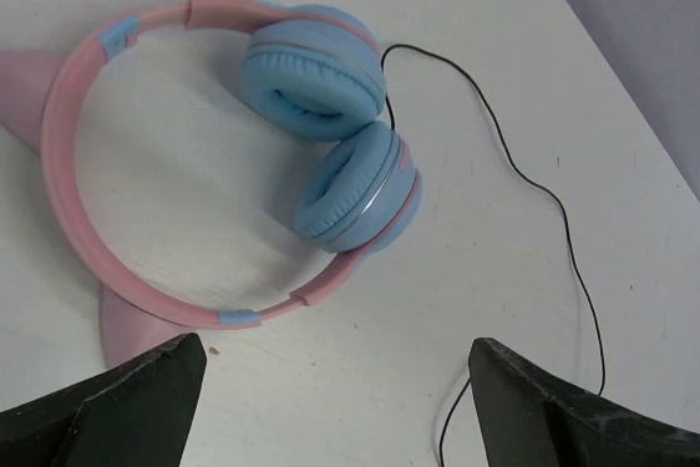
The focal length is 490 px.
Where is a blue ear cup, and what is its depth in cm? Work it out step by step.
Location: (313, 76)
Endpoints: (246, 58), (384, 100)
Apparent size = √((384 - 246)² + (100 - 58)²) = 144 px
Actual size ≈ 7.9 cm
Distance from the camera = focal length × actual size / apparent size = 490 × 7.9 / 144 = 26.9 cm
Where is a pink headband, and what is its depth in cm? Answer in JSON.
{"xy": [232, 13], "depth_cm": 25.5}
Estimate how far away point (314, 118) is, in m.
0.303
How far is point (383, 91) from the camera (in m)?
0.281
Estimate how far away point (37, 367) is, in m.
0.242
